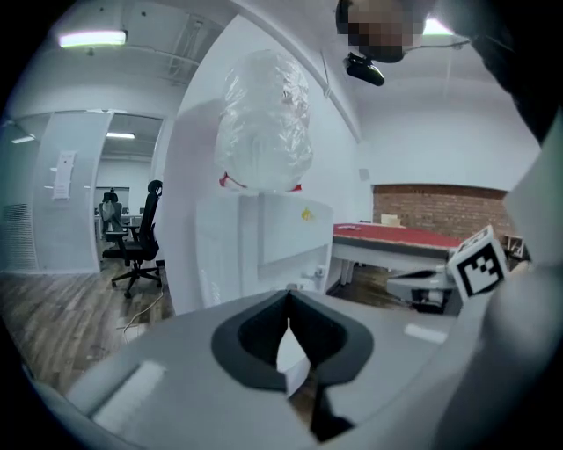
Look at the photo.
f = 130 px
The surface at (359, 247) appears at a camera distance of 35.5 centimetres.
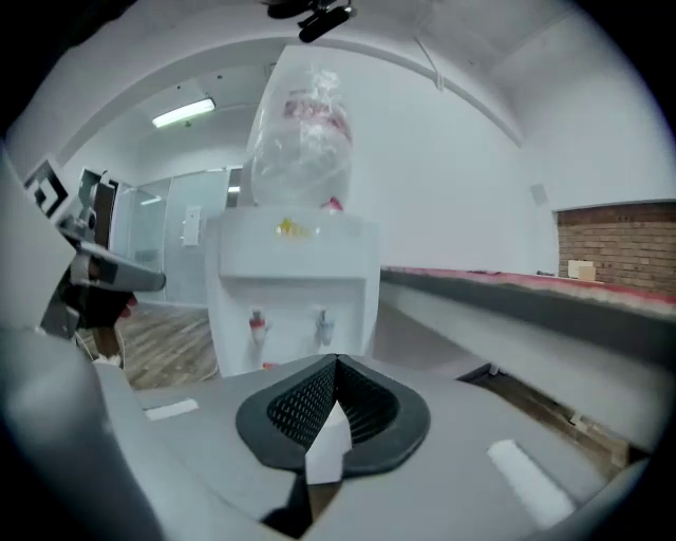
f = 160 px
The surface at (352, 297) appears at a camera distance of 26.9 centimetres.
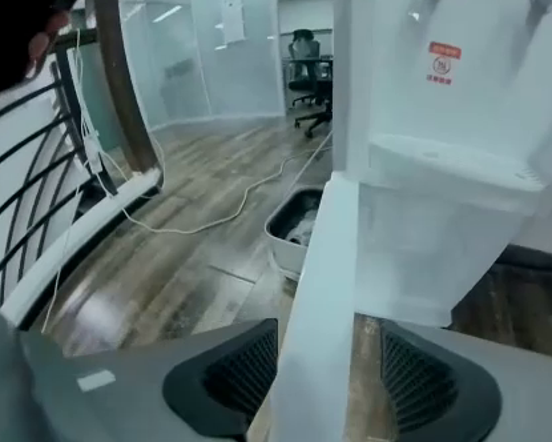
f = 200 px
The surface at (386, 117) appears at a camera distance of 19.0 centimetres.
